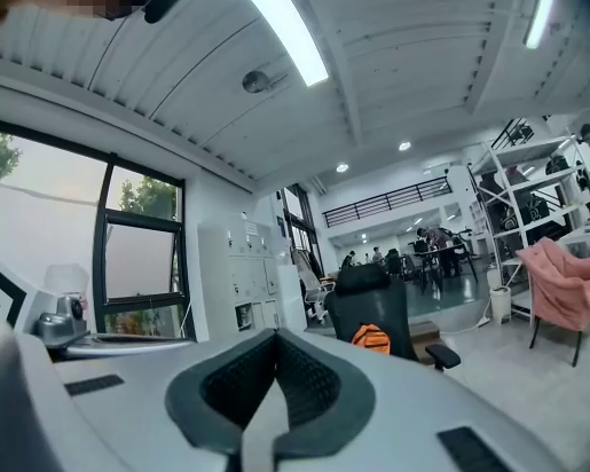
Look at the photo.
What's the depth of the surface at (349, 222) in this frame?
about 4.86 m

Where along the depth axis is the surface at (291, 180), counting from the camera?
about 2.76 m

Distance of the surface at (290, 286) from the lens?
about 2.40 m

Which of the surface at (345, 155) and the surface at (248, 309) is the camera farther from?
the surface at (345, 155)

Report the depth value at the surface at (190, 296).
about 1.65 m

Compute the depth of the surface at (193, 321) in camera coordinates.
about 1.59 m

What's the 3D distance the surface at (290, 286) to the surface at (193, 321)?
about 1.34 m

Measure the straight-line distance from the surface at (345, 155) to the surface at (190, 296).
about 2.76 m

